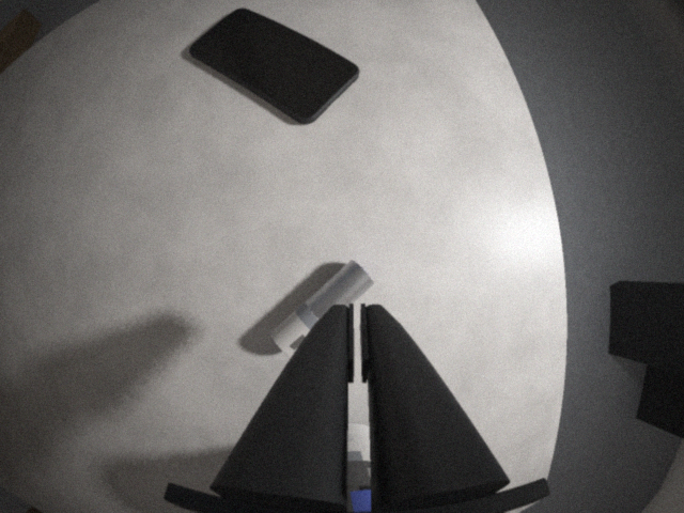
- Quick one: depth of the phone at (276,63)?
(a) 182 mm
(b) 91 mm
- (a) 182 mm
- distance from camera to the battery at (314,307)?
(a) 78 mm
(b) 169 mm
- (b) 169 mm
- How far is the spot at pixel (278,162) from me, looking through this camera?
(a) 96 mm
(b) 25 mm
(c) 189 mm
(d) 48 mm
- (c) 189 mm
